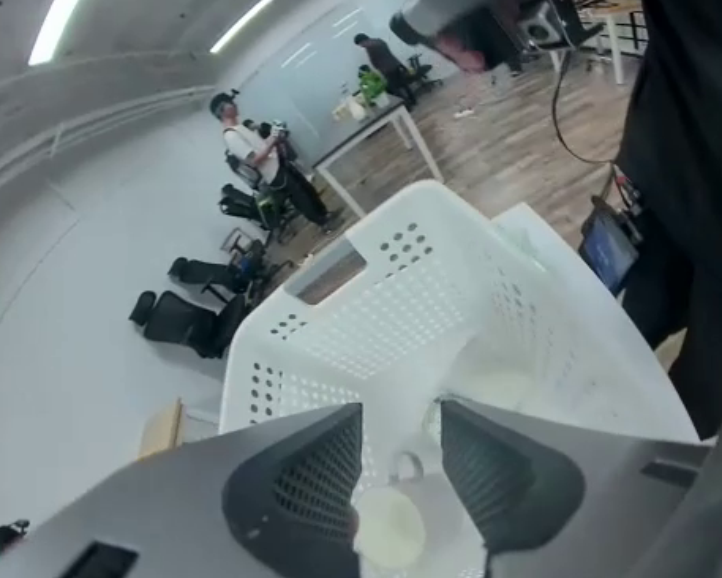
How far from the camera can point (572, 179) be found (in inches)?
43.55

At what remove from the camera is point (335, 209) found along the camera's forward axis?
295.6 cm

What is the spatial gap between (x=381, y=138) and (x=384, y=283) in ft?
12.931

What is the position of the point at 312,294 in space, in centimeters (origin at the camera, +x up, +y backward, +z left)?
(-0.6, -24.1, 4.9)

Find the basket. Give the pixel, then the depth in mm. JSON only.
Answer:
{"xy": [361, 345], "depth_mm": 297}

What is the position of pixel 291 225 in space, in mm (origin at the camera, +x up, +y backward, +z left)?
(982, -3623, 1083)

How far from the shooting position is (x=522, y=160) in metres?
1.450

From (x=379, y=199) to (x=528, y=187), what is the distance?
56.57 inches

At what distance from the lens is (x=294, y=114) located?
4060 millimetres

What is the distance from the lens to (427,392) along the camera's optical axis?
281 millimetres

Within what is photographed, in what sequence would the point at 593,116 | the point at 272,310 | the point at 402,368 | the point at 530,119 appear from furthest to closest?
1. the point at 530,119
2. the point at 593,116
3. the point at 402,368
4. the point at 272,310

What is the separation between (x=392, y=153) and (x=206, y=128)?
351.6cm

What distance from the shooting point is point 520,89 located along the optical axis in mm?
1969

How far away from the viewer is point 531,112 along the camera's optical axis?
1643 mm

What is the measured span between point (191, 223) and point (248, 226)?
968 mm

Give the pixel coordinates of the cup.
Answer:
[391, 528]

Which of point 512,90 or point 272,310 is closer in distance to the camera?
point 272,310

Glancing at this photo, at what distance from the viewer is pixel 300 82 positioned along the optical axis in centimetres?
366.5

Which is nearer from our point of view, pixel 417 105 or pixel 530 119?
pixel 530 119
